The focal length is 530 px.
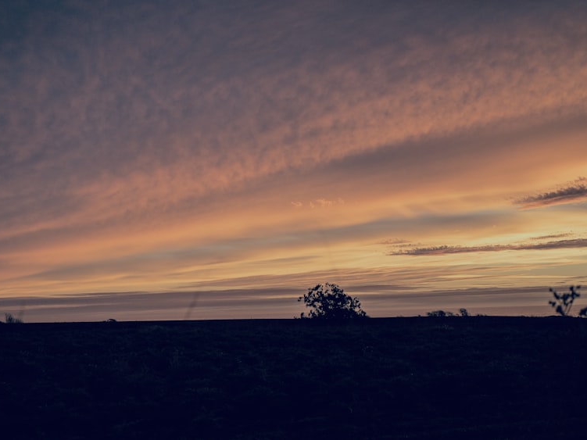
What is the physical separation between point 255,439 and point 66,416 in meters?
6.10

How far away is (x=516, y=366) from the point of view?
22013 millimetres

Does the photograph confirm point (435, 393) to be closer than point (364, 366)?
Yes

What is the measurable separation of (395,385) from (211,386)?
6609 mm

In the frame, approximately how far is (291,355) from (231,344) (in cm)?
394

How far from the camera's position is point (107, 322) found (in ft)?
106

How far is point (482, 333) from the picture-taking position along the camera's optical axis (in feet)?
99.9

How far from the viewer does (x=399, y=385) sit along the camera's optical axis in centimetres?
1898

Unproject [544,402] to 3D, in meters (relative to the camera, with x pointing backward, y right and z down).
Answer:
(-15.75, 7.31, 5.35)

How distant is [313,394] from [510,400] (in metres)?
6.32

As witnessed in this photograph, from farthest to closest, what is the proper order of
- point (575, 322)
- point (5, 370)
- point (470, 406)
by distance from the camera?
point (5, 370) → point (470, 406) → point (575, 322)

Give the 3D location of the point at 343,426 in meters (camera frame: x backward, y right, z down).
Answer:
(-14.29, 1.34, 5.57)

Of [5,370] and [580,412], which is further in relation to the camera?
[5,370]

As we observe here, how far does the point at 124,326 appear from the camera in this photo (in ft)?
103

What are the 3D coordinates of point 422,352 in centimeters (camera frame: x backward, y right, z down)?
(-2530, 609, 632)

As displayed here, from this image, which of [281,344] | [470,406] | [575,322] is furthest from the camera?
[281,344]

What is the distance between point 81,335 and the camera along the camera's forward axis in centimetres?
2660

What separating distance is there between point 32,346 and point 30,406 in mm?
8348

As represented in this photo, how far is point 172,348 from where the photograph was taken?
81.3 ft

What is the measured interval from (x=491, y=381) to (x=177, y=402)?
11376 millimetres

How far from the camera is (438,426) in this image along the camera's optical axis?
14.1 meters

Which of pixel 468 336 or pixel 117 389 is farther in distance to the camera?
pixel 468 336

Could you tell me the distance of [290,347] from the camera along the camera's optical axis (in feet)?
86.7
